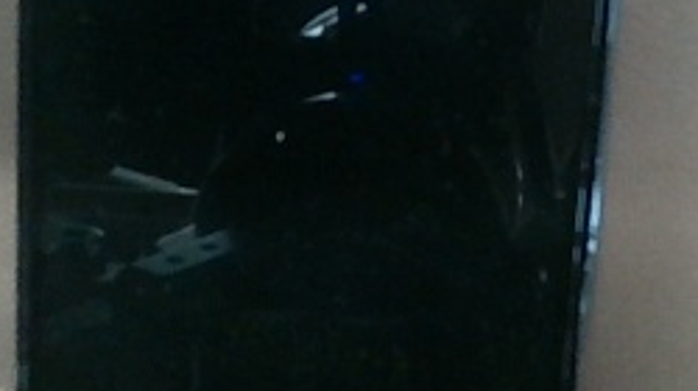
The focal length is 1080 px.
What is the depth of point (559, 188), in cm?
12.7
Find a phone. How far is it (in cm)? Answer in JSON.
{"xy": [316, 107], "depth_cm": 12.6}
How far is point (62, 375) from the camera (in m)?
0.13
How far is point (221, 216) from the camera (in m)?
0.13
